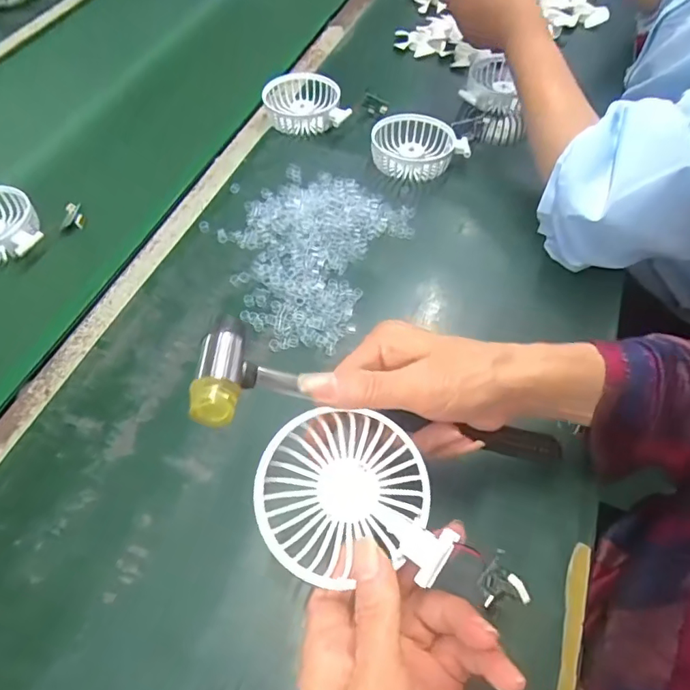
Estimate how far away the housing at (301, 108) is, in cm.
59.2
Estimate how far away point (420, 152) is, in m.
0.532
